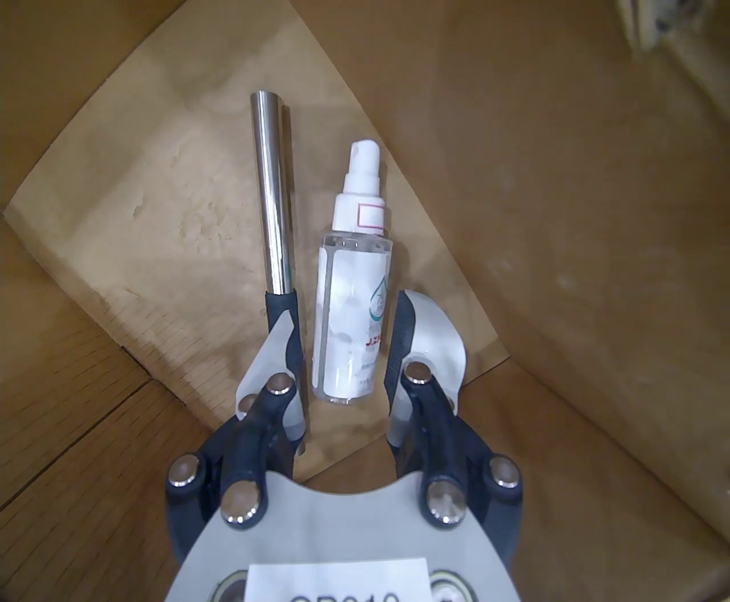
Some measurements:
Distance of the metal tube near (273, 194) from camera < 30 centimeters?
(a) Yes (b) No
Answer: (a)
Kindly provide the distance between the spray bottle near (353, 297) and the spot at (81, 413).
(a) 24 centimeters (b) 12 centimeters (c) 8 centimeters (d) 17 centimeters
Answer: (d)
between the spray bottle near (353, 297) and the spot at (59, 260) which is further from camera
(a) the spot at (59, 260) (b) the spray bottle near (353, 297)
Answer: (a)
